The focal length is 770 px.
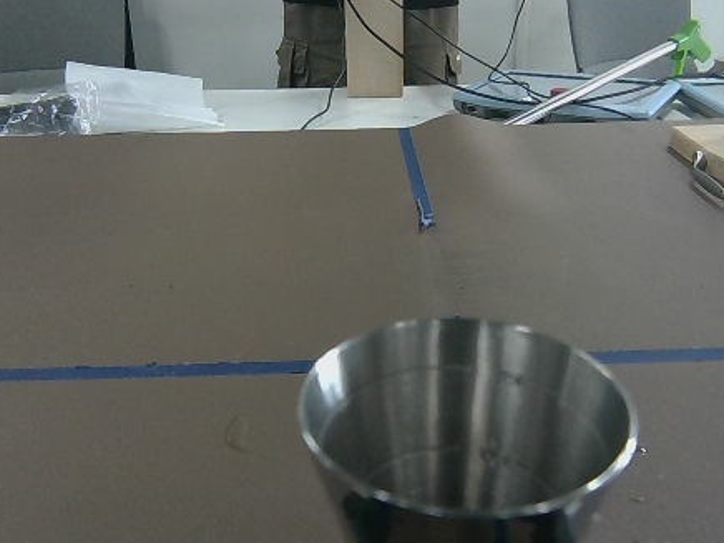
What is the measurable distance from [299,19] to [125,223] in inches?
48.29

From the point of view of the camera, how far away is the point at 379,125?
44.60 inches

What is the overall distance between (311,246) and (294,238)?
0.061 feet

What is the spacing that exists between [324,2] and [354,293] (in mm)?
1309

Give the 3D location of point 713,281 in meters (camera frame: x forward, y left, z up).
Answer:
(0.406, -0.185, -0.005)

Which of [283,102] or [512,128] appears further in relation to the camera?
[283,102]

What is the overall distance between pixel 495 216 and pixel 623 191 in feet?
0.342

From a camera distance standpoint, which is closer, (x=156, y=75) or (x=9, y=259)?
(x=9, y=259)

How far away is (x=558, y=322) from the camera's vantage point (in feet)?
1.217

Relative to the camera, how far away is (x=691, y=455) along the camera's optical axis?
281 millimetres

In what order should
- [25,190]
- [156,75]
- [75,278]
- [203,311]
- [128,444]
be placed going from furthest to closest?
[156,75], [25,190], [75,278], [203,311], [128,444]

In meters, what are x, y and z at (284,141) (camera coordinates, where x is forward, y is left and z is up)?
(0.672, 0.068, 0.113)

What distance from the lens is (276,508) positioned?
0.865 ft

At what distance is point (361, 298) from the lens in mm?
400

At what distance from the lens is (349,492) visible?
6.92 inches

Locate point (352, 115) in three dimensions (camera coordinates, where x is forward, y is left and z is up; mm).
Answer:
(1187, 14, 242)

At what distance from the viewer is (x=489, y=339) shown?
8.30 inches

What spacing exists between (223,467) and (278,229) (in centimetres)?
22.6

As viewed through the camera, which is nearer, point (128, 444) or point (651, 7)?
point (128, 444)

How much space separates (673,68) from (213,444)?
1.224 metres

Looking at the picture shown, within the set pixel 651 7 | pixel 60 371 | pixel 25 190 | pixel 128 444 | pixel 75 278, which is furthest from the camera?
pixel 651 7

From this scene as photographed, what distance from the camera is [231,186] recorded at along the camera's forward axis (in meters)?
0.568

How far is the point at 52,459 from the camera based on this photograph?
29.1cm
